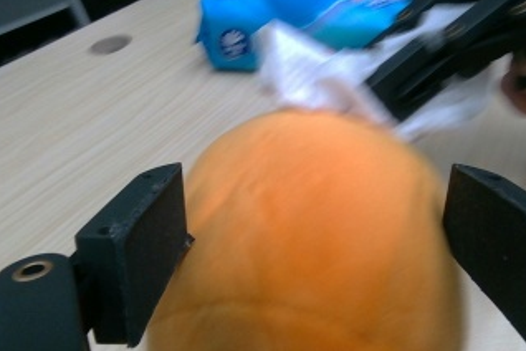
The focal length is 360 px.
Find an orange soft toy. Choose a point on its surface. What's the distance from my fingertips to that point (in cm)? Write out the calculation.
Where the fingertips would meet: at (313, 184), depth ≈ 11.4 cm
Orange soft toy: at (315, 277), depth ≈ 8.4 cm
Forward = object depth - fingertip depth = 8.4 - 11.4 = -3.0 cm
Right of the fingertips ≈ -0.2 cm
Down from the fingertips ≈ 2.0 cm
Total distance = √(forward² + right² + down²) = √((-3.0)² + (-0.2)² + 2.0²) = 3.6 cm
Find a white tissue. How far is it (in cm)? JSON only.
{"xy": [313, 76], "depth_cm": 13.6}
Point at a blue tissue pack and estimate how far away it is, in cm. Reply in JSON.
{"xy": [343, 2], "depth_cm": 30.0}
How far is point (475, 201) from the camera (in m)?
0.086
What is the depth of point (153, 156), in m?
0.278
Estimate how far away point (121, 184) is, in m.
0.260
